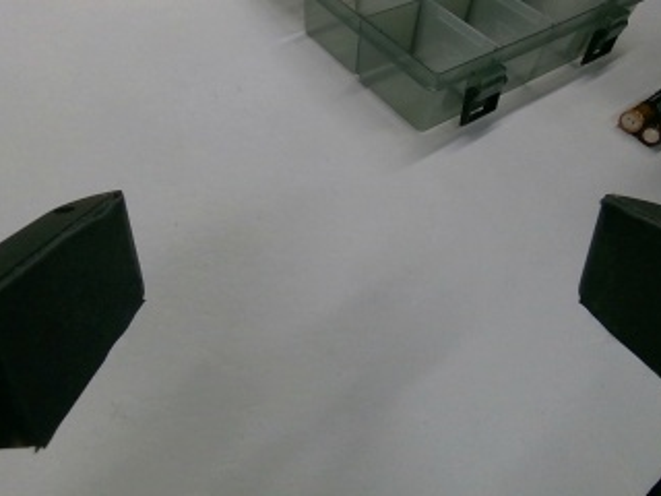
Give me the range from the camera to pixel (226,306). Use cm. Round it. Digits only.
20
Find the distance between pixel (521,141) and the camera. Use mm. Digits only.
265
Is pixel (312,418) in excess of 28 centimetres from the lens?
Nope
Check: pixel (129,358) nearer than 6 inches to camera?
Nope
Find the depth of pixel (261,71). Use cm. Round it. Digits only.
29
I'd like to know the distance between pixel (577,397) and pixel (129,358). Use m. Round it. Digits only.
0.18
